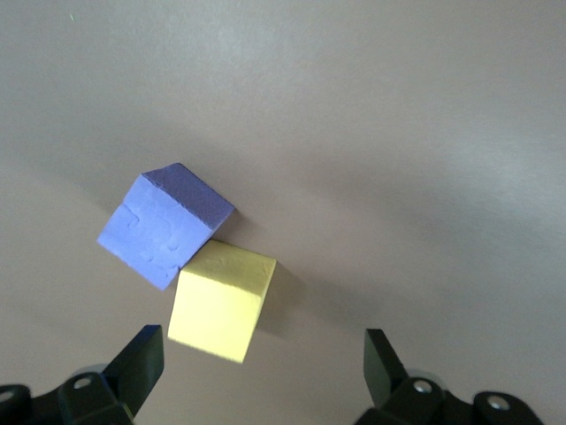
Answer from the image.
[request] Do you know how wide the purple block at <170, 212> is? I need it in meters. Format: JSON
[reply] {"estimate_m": 0.058}
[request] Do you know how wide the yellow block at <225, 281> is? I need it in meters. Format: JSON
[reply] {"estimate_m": 0.060}
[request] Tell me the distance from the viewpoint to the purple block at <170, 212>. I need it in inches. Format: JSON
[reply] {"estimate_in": 8.9}
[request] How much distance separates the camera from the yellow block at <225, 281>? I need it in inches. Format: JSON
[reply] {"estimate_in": 9.4}
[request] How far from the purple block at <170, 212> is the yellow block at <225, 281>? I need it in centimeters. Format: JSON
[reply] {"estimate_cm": 5.9}
